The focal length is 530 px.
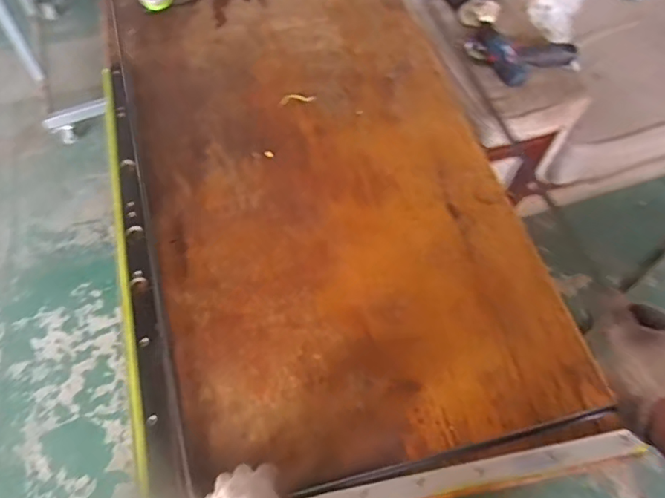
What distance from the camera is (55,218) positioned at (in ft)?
5.744

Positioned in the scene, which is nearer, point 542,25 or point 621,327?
point 621,327

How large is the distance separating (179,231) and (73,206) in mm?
1176

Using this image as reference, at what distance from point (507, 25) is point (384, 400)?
40.76 inches

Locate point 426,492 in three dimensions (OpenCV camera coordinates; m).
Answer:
(0.113, 0.306, 0.694)

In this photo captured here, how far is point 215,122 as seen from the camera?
3.197 ft

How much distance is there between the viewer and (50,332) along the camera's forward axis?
1507mm

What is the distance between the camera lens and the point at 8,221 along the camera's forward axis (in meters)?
1.667

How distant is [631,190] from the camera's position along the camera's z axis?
1.857 meters

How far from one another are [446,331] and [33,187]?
1.605 meters

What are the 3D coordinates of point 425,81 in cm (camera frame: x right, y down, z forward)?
(16.0, -30.6, 100.9)

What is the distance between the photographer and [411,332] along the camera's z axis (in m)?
0.796

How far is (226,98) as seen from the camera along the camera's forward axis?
1.002 m

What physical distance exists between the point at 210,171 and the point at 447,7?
0.806 m

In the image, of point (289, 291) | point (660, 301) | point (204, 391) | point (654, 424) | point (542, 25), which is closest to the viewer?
point (654, 424)

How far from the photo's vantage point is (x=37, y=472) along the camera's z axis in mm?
1348

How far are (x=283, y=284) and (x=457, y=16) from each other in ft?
2.993

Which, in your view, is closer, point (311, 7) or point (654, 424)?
point (654, 424)

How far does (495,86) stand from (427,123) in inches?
16.53

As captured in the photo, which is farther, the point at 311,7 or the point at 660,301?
the point at 660,301

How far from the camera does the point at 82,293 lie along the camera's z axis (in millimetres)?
1592

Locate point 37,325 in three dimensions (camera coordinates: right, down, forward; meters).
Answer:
(-0.921, 0.239, 1.514)

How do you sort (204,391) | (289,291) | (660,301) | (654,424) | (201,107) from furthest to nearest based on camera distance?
1. (660,301)
2. (201,107)
3. (289,291)
4. (204,391)
5. (654,424)
